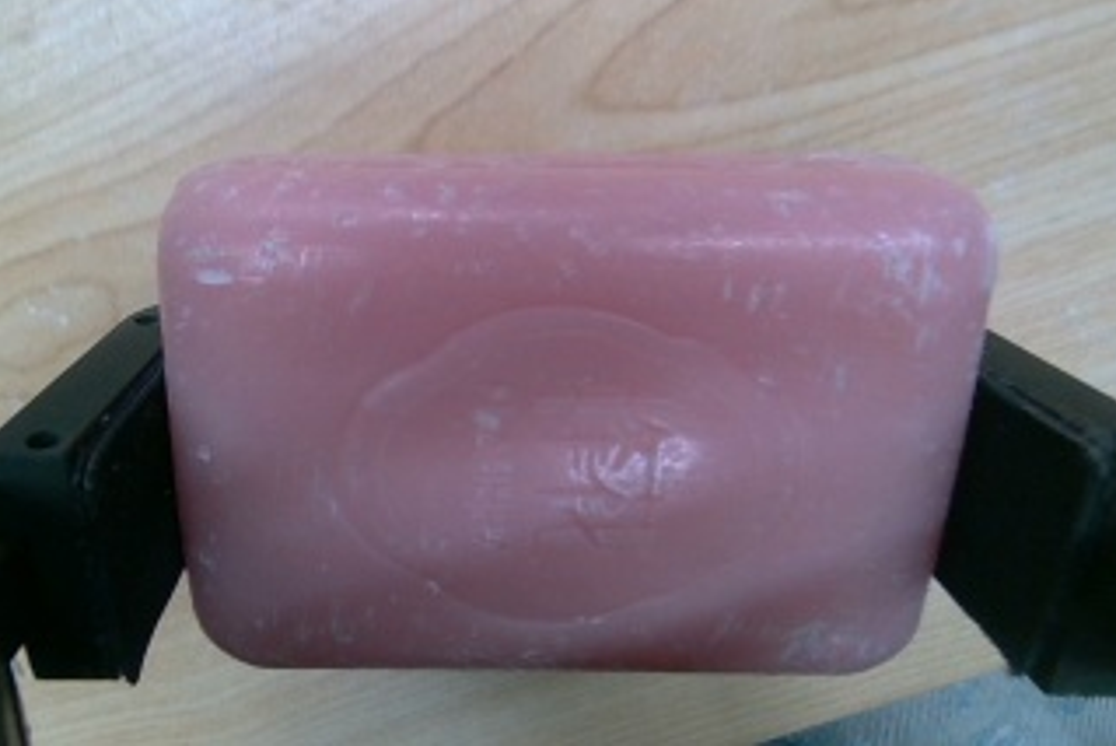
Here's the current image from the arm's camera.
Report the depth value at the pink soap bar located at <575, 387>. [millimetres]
65 millimetres
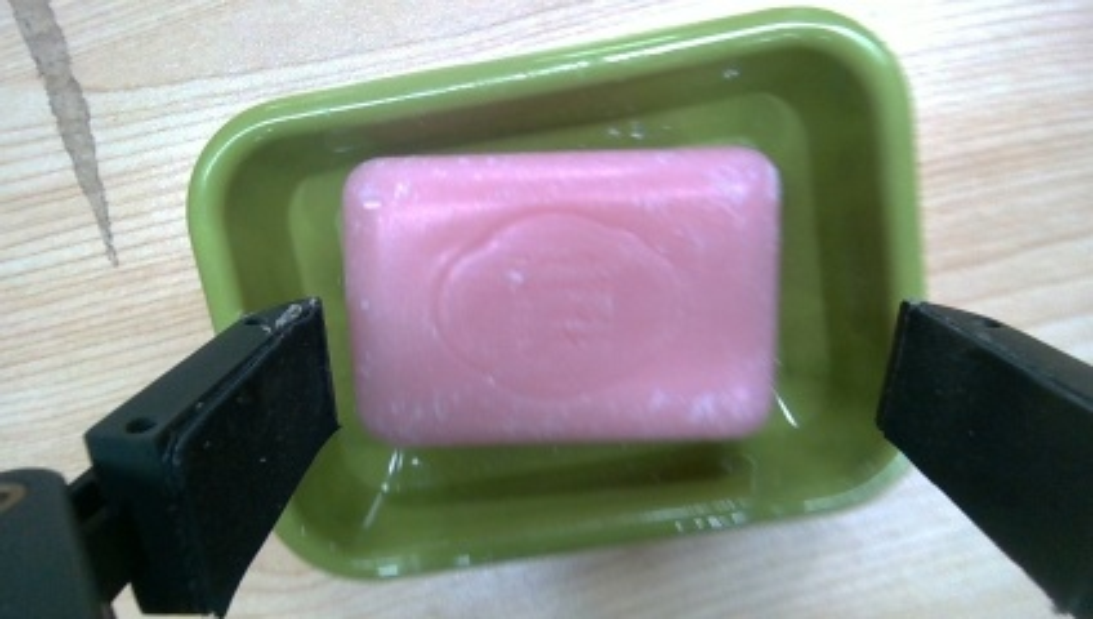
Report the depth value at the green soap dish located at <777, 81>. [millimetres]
104 millimetres
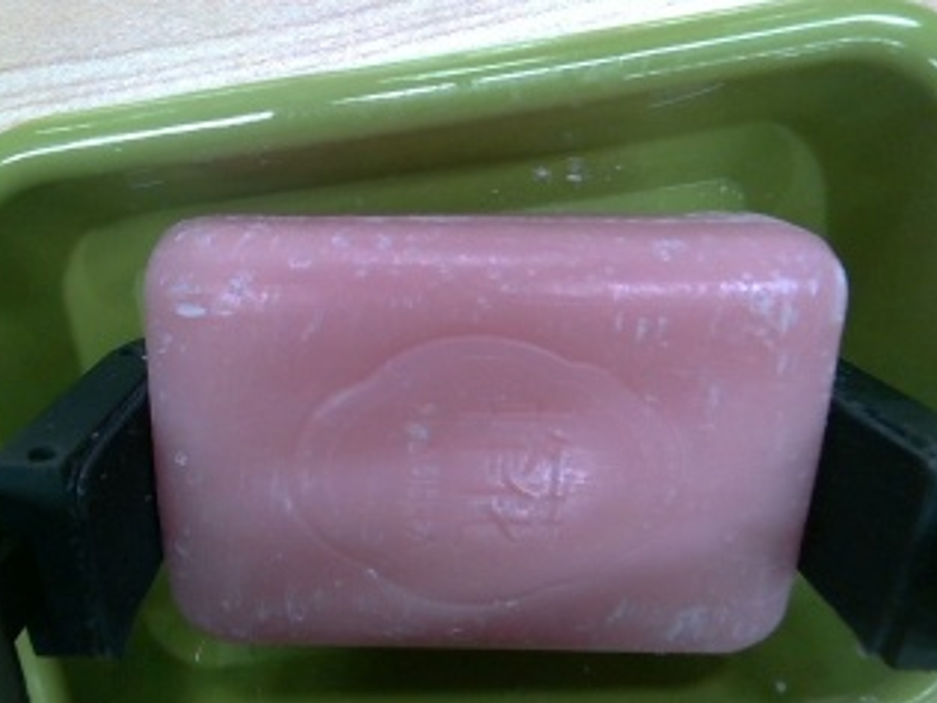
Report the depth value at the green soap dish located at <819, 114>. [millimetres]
79 millimetres
